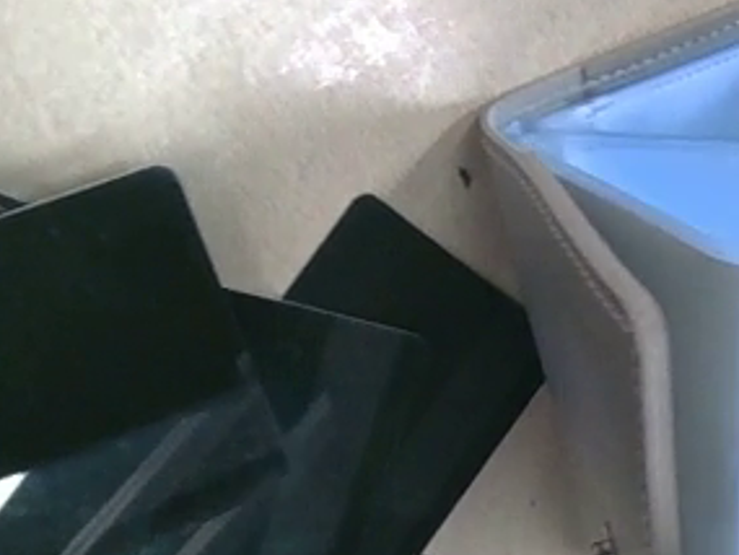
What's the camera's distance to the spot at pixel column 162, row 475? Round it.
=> Roughly 18 cm
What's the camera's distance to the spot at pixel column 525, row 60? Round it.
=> Roughly 19 cm
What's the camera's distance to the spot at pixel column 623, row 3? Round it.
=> Roughly 20 cm
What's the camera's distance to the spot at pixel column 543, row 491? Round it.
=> Roughly 22 cm
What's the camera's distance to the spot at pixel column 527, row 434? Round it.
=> Roughly 22 cm
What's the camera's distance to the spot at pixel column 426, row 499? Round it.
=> Roughly 21 cm
